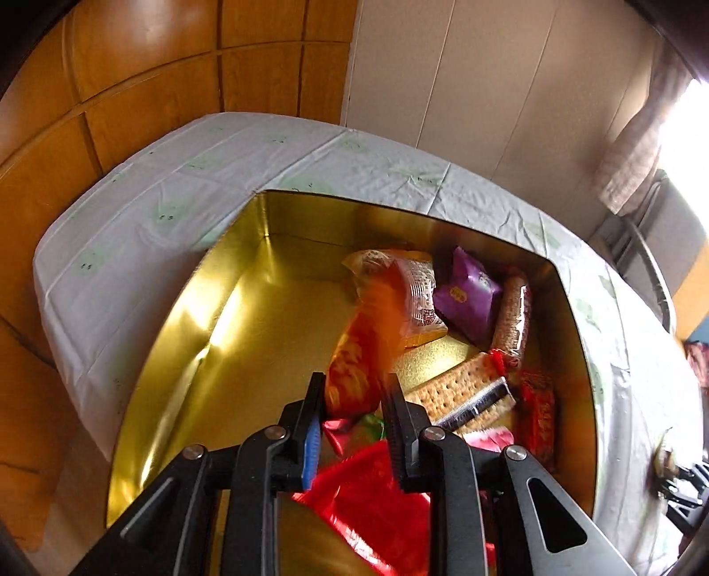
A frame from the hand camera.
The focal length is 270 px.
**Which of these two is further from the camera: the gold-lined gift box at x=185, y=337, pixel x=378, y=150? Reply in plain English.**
Between the gold-lined gift box at x=185, y=337 and pixel x=378, y=150, the more distant from the lens is pixel x=378, y=150.

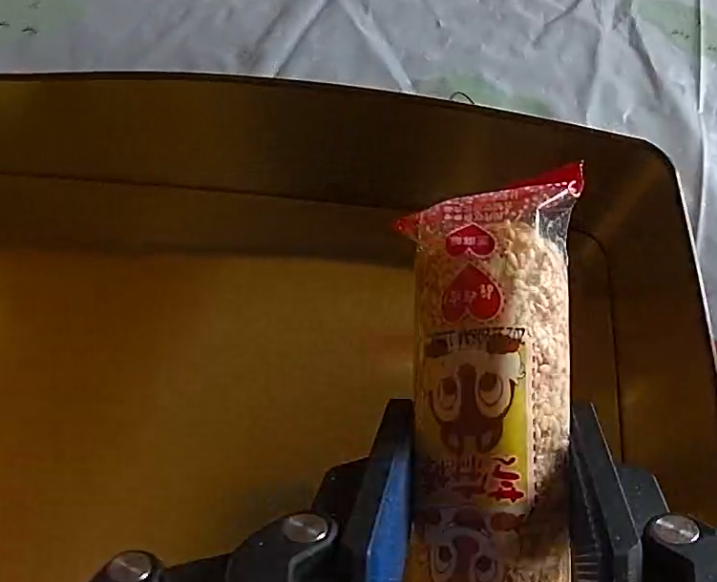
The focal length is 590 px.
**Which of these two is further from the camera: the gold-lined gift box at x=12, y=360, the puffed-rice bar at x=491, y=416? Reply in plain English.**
Between the gold-lined gift box at x=12, y=360 and the puffed-rice bar at x=491, y=416, the more distant from the lens is the gold-lined gift box.

